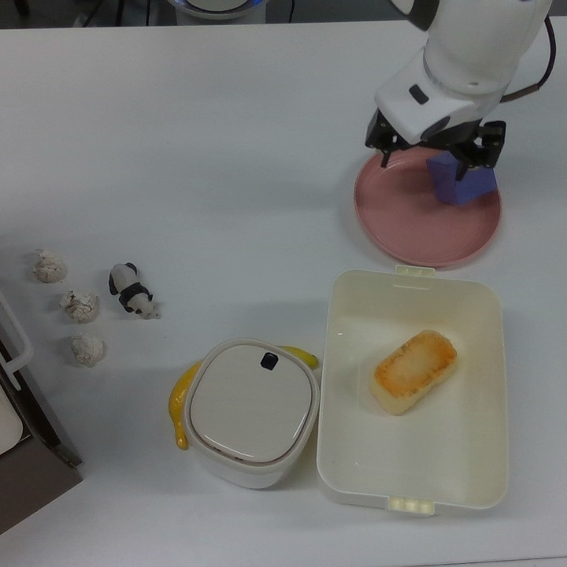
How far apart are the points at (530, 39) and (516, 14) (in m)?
0.045
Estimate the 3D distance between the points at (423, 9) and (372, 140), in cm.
21.3
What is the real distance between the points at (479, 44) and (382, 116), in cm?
19.7
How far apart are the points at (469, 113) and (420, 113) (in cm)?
5.1
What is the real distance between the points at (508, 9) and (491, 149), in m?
0.249
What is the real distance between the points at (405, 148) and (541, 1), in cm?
27.0
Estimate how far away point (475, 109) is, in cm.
67.3
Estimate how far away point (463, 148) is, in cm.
80.5
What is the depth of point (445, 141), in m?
0.738
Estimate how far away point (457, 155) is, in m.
0.796
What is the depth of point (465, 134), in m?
0.729
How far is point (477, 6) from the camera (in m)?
0.557
